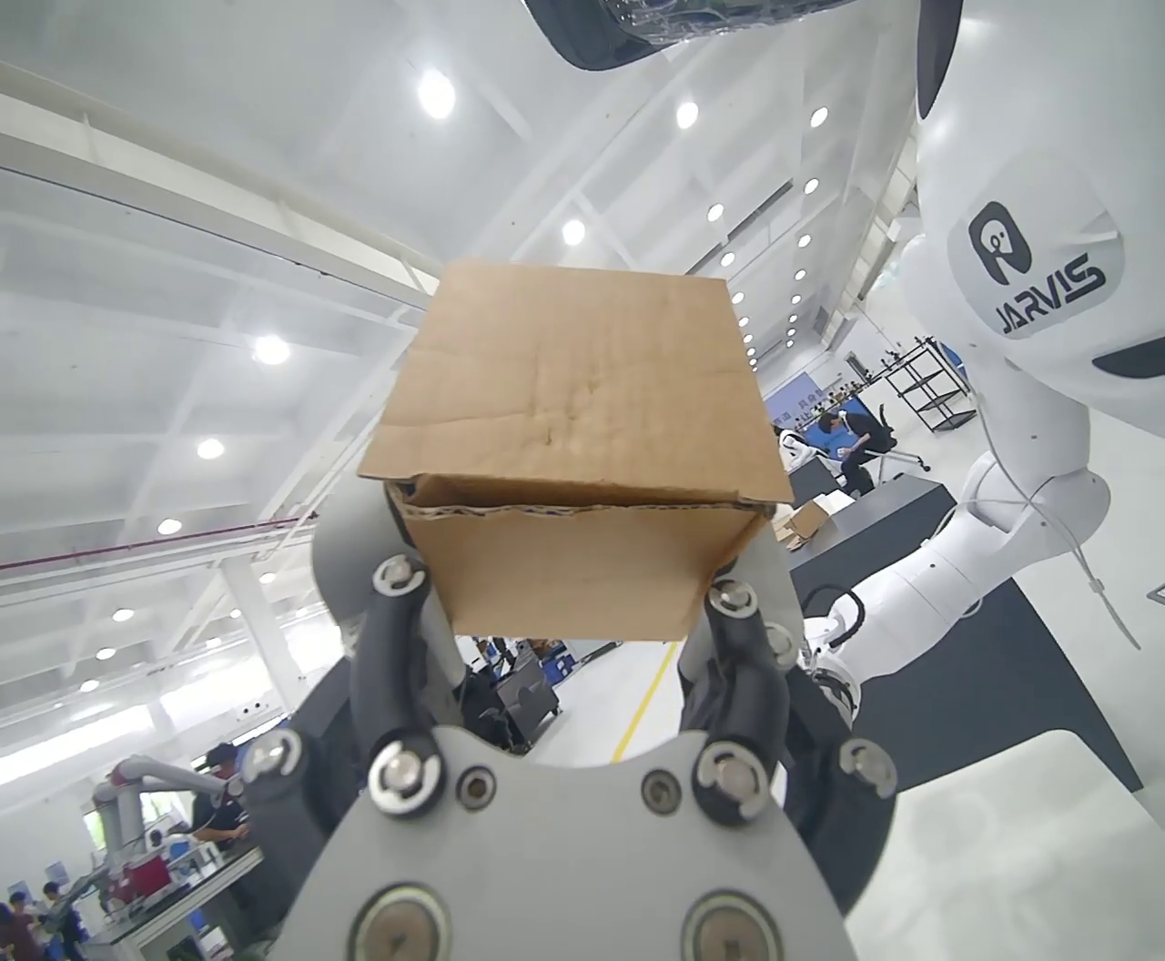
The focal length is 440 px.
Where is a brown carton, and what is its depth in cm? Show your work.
Position in the image: (572, 445)
Edge pixels: (372, 440), (783, 470)
Apparent size = sqrt((783 - 372)**2 + (470 - 440)**2) = 412 px
True size ~ 7.9 cm
Depth = focal length * true size / apparent size = 440 * 7.9 / 412 = 8.4 cm
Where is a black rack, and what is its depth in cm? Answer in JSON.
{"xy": [936, 381], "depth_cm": 542.9}
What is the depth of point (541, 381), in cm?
9.4
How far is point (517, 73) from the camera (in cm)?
445.6
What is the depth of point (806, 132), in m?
6.013
